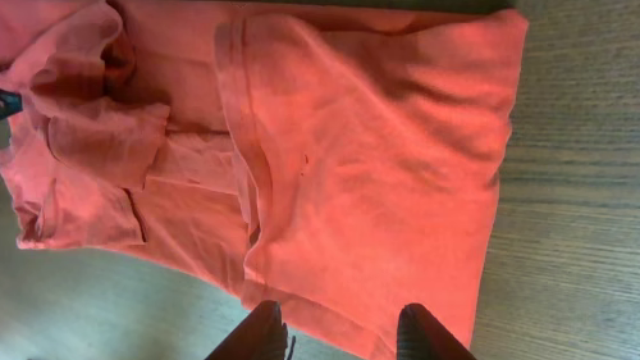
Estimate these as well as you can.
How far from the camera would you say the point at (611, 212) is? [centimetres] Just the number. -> 17.4
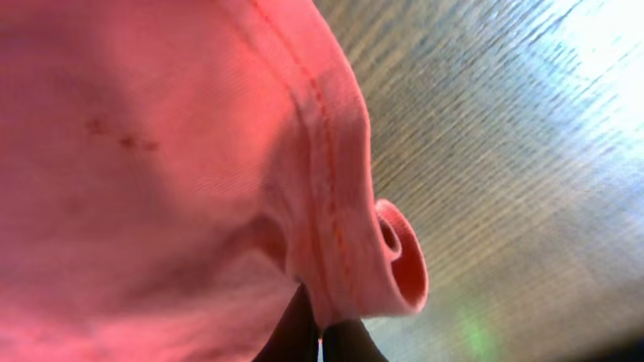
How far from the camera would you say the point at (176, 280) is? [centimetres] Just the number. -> 10.7
